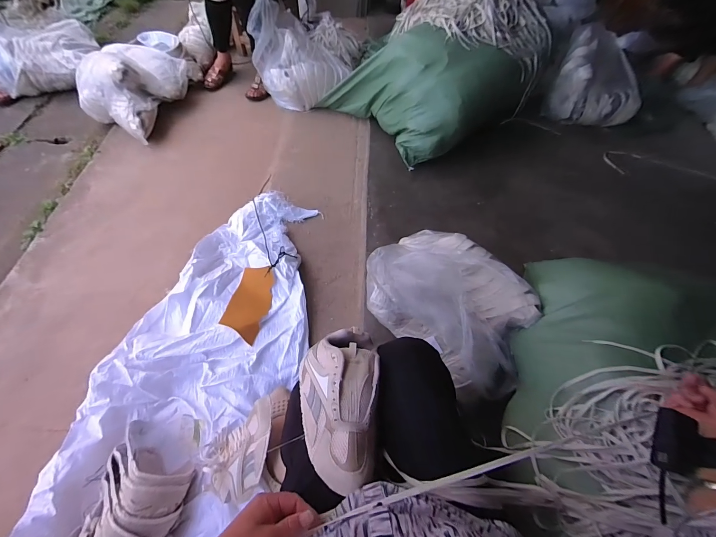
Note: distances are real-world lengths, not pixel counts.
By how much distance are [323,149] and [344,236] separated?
1.708ft

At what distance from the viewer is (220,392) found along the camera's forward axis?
82.9 centimetres

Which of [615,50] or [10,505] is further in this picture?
[615,50]

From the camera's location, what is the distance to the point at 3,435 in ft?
2.694

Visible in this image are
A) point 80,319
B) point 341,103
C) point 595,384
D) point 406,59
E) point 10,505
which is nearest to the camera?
point 595,384

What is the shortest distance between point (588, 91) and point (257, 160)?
67.58 inches

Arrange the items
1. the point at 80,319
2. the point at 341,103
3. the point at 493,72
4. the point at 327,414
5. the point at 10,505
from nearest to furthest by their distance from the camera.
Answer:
1. the point at 327,414
2. the point at 10,505
3. the point at 80,319
4. the point at 493,72
5. the point at 341,103

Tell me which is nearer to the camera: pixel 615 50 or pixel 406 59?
pixel 406 59

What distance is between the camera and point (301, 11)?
6.064ft

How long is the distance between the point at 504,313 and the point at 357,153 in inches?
37.99

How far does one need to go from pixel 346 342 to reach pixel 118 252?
3.539ft

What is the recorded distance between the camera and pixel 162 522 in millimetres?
666

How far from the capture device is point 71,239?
3.763 ft

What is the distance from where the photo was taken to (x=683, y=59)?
1.844 meters

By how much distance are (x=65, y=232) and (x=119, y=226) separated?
180 mm

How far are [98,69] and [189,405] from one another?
1.465 m

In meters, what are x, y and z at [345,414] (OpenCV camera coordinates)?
(-0.018, 0.215, 0.460)

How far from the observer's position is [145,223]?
1227 mm

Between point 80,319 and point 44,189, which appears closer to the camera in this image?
point 80,319

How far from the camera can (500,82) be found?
1382mm

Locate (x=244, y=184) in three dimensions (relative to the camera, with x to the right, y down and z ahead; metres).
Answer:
(-0.488, -0.361, 1.348)

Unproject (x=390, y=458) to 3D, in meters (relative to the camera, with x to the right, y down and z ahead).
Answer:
(0.051, 0.300, 0.494)

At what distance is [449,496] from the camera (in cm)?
43.4
